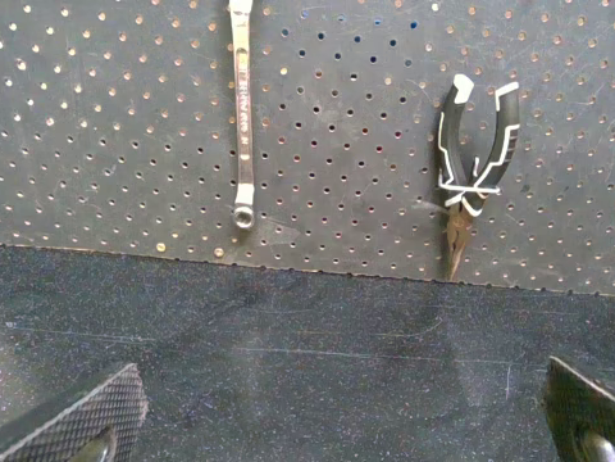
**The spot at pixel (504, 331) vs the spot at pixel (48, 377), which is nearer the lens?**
the spot at pixel (48, 377)

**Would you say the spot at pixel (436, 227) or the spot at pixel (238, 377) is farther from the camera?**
the spot at pixel (436, 227)

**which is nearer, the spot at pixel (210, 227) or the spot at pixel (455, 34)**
the spot at pixel (455, 34)

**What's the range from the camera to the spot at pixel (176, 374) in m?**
0.279 meters

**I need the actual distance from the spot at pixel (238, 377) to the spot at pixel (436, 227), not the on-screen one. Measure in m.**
0.200 meters

